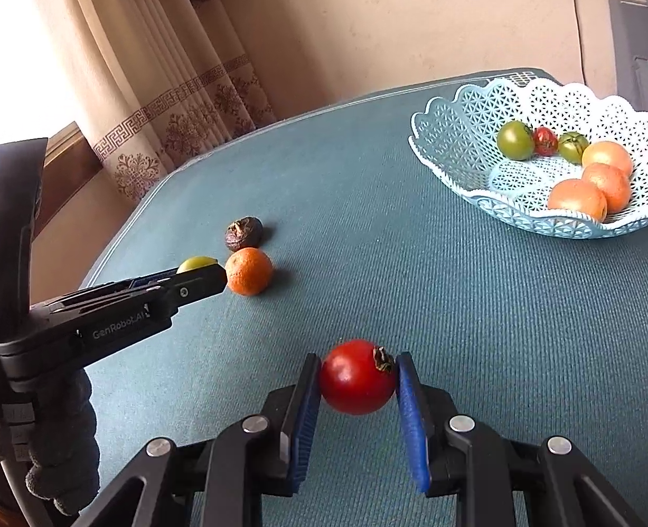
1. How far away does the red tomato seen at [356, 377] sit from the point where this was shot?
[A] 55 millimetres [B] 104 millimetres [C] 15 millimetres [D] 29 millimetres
B
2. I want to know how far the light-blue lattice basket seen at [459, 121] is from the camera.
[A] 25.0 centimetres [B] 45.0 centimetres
A
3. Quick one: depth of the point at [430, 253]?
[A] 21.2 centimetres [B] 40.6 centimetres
A
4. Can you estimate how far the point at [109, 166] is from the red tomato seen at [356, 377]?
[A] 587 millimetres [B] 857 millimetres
B
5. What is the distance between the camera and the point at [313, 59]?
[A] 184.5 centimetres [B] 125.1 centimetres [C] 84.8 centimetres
B
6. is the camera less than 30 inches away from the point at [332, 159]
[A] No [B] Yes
B
